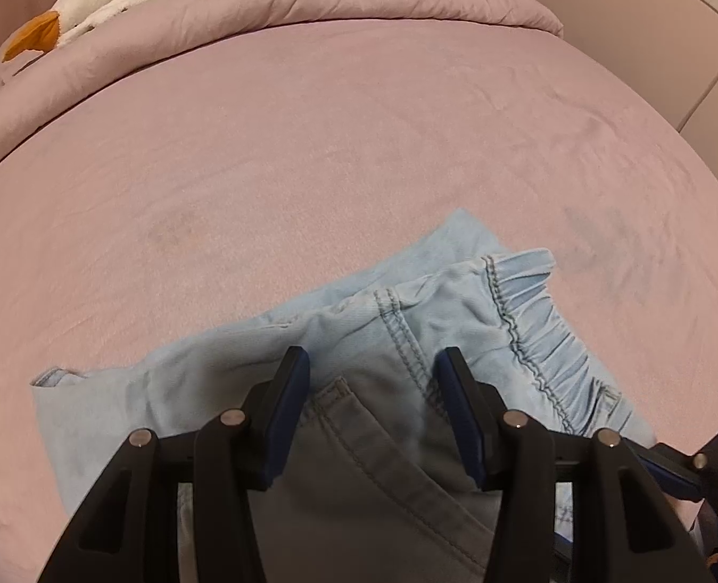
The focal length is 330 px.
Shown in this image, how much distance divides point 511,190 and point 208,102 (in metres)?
0.23

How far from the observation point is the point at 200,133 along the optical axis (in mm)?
181

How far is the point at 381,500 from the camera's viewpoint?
0.292 feet

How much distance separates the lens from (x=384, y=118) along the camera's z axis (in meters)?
0.20

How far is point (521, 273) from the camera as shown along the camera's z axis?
0.376ft

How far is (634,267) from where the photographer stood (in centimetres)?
15.0

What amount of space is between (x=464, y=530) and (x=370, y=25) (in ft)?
1.56

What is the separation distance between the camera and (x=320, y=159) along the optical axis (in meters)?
0.17

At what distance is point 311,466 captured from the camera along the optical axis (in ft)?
0.31

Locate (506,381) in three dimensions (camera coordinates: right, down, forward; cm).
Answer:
(5.3, 3.3, 10.5)

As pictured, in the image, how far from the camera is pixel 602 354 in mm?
123

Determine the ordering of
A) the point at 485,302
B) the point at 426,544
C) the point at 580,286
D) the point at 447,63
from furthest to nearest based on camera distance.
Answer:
1. the point at 447,63
2. the point at 580,286
3. the point at 485,302
4. the point at 426,544

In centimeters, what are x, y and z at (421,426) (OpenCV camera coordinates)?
(2.0, 4.4, 9.8)

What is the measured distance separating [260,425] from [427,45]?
0.39 metres

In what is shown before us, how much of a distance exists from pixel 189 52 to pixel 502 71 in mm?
356

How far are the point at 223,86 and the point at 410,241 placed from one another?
211mm

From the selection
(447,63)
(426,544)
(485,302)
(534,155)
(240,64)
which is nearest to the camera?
(426,544)

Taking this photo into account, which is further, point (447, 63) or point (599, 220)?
point (447, 63)

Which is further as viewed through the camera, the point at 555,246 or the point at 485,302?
the point at 555,246

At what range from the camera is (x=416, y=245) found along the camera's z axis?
143 millimetres

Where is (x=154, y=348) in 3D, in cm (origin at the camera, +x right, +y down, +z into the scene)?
(-8.5, 2.5, 11.4)

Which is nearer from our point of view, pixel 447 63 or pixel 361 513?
pixel 361 513

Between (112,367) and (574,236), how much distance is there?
0.25 metres
